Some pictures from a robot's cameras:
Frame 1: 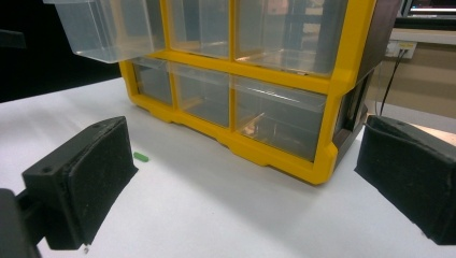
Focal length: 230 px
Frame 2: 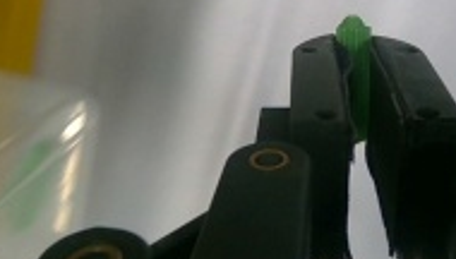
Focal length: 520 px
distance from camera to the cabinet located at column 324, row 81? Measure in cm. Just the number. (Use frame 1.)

21.0

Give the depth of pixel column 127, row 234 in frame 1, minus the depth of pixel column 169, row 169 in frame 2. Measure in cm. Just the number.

-6.5

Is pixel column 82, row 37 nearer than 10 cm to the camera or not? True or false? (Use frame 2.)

false

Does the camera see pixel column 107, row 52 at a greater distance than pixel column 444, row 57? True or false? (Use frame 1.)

false

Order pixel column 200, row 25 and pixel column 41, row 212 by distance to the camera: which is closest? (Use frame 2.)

pixel column 200, row 25

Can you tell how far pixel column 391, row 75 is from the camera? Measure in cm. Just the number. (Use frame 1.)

164.7

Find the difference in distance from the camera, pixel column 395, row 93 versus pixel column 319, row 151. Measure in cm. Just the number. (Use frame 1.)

143.9

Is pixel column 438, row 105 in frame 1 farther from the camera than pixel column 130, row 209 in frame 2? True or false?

true

